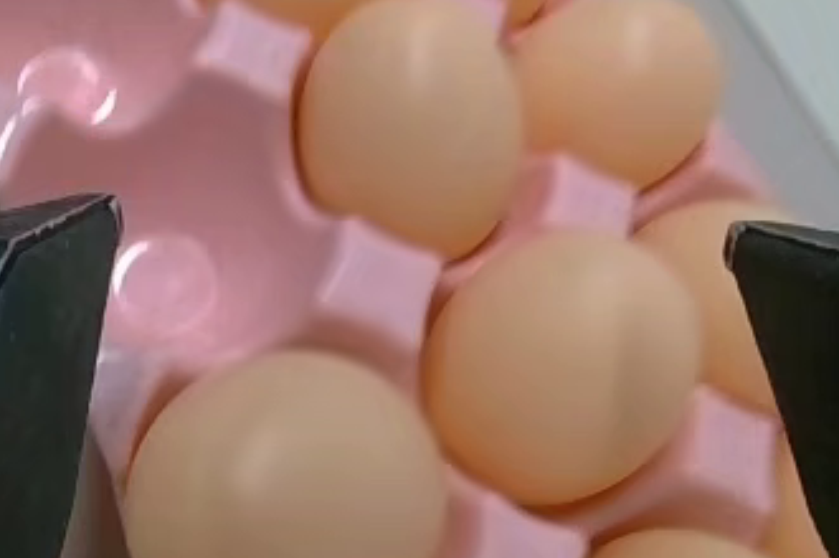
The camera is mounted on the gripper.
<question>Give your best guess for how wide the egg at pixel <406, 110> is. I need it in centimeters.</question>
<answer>Maybe 4 centimetres.</answer>
